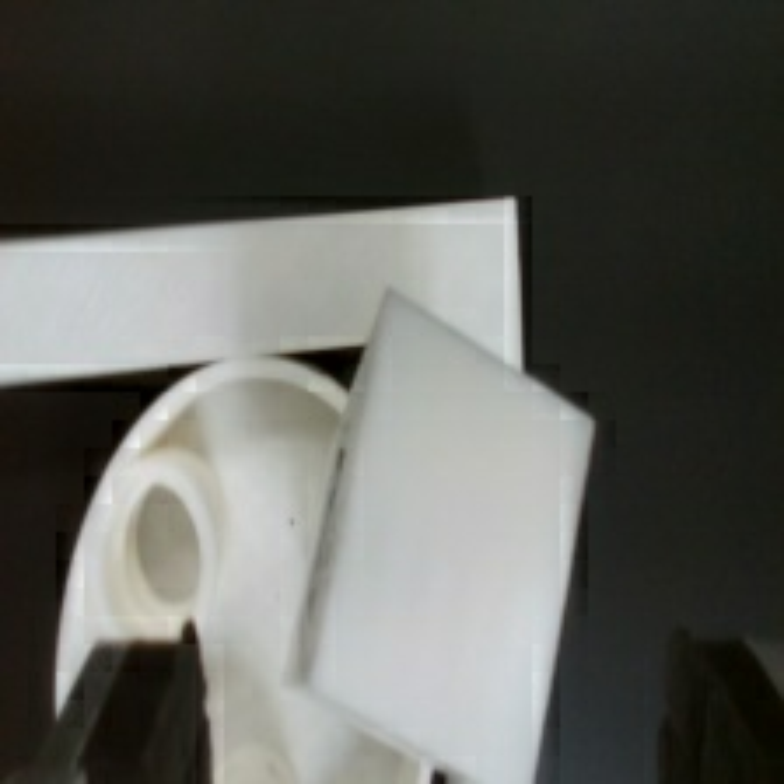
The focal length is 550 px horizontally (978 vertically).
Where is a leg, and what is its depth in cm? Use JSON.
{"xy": [439, 544], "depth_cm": 8.0}
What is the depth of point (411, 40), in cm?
17.6
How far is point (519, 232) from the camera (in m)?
0.181
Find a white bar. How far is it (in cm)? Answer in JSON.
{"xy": [246, 281], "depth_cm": 14.6}
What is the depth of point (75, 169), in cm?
16.7
